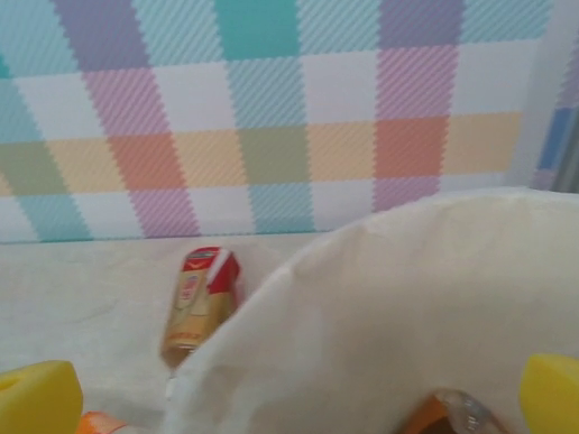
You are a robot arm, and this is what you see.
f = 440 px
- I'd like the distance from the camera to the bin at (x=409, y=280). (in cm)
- About 22.6 cm.
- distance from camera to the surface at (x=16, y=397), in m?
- That's 0.075 m.
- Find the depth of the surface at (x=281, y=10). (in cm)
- It's about 46.5 cm away.
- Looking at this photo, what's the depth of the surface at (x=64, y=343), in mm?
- The depth is 531 mm.
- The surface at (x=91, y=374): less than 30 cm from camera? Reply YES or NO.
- NO
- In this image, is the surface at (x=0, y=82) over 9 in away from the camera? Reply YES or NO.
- YES
